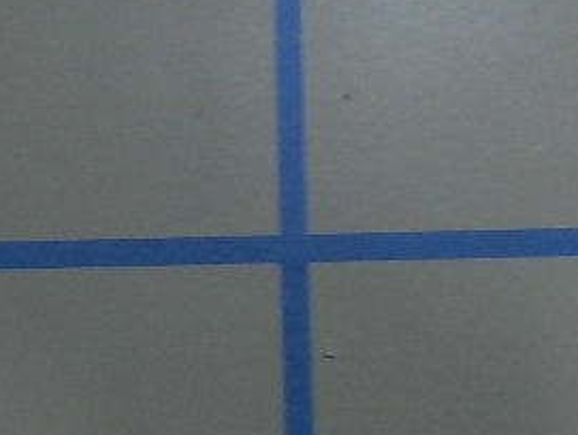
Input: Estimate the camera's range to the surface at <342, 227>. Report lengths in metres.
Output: 0.353
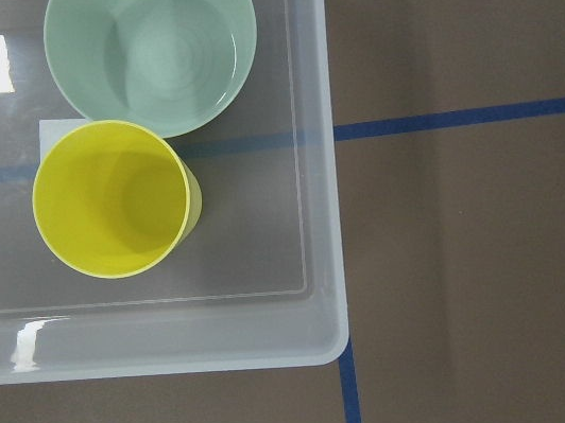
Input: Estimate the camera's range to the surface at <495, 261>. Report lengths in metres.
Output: 0.318
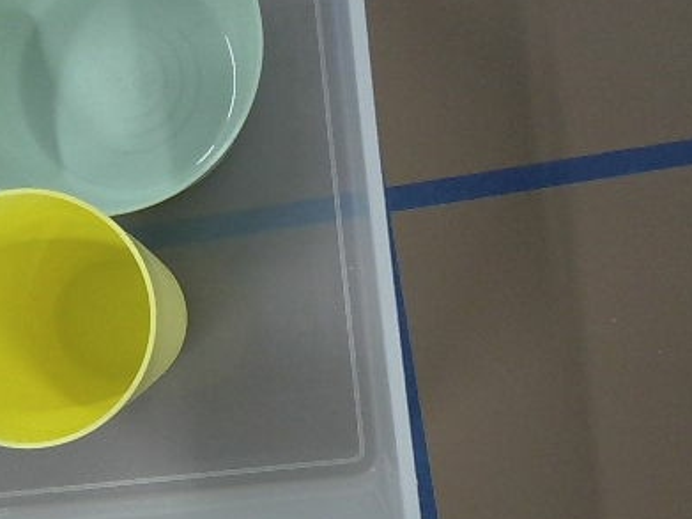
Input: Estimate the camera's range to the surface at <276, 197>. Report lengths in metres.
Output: 0.329
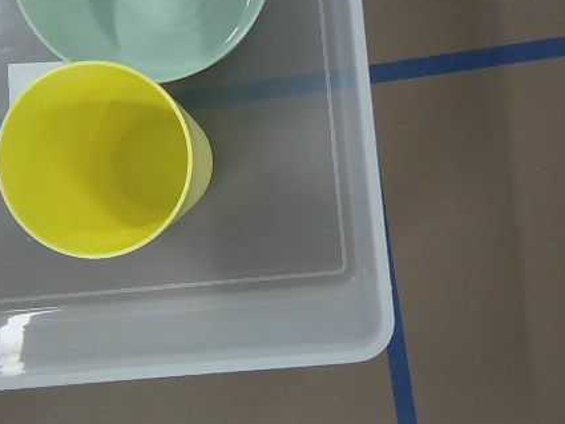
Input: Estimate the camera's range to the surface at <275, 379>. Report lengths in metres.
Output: 0.328
